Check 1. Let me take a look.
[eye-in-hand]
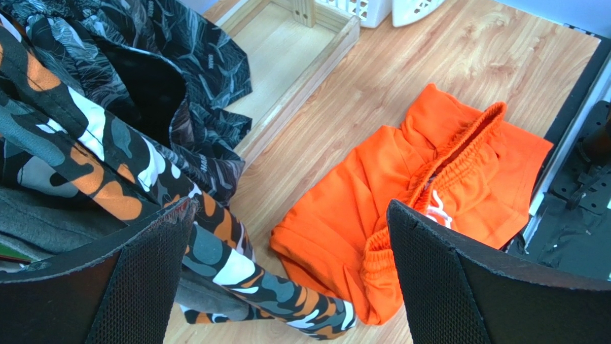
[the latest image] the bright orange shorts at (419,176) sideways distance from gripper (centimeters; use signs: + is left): -18.7
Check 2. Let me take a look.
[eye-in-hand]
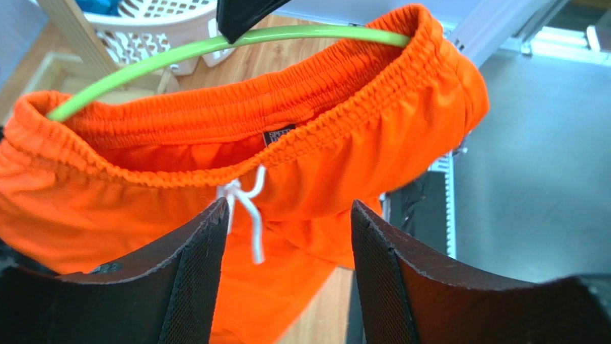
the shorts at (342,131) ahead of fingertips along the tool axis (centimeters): 9.5
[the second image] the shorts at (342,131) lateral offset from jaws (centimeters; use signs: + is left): -3.8
